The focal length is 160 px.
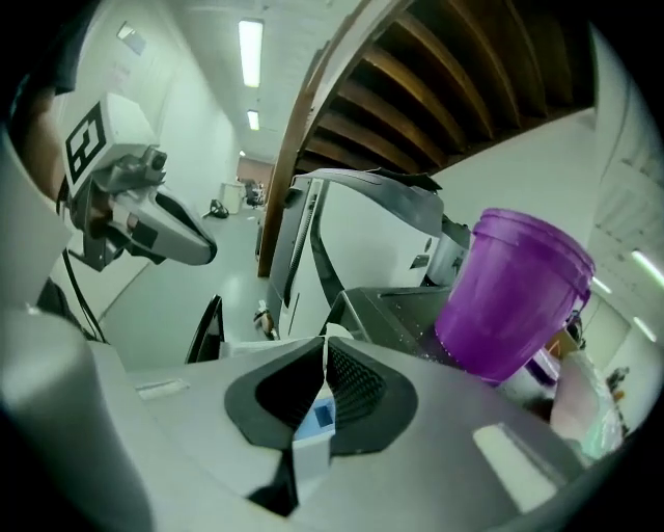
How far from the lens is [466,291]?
0.485 feet

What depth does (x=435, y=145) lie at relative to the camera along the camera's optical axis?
3.405ft

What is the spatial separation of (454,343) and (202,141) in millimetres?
3763

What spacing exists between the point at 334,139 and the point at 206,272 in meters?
1.761

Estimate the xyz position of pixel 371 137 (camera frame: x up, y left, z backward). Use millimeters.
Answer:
(1016, -343, -1067)

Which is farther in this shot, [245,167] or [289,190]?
[245,167]

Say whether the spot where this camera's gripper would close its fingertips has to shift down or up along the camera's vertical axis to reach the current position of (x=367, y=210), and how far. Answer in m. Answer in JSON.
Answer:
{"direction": "up", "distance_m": 0.190}

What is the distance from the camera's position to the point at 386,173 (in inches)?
19.17

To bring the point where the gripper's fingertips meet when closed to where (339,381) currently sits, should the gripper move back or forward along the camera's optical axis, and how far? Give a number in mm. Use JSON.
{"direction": "back", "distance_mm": 20}

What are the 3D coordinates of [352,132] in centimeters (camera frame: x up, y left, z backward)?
(99.7, -17.1, -100.4)

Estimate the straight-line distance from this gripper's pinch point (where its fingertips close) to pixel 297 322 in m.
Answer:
0.546

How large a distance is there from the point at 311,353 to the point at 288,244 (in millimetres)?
626

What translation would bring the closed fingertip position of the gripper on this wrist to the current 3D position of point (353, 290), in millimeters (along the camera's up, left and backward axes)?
(13, -39, -108)

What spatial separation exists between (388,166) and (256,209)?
4.307m

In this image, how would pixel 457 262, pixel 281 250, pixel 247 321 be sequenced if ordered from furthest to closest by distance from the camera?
pixel 247 321, pixel 457 262, pixel 281 250

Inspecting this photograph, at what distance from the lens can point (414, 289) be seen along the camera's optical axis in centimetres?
28.0

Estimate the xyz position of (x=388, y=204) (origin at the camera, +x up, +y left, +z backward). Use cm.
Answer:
(14.9, -15.1, -37.8)

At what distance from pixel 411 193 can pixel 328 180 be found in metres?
0.263

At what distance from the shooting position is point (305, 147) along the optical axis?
44.68 inches

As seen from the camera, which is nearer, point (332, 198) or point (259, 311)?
point (332, 198)

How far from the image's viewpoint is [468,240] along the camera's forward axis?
0.852 m

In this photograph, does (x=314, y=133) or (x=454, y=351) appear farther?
(x=314, y=133)

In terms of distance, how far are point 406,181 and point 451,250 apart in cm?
61.4

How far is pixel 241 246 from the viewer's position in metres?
2.124

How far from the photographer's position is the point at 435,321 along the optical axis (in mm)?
197

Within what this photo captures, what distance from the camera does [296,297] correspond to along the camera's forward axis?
608 mm

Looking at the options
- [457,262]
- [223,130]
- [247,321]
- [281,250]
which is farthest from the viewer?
[223,130]
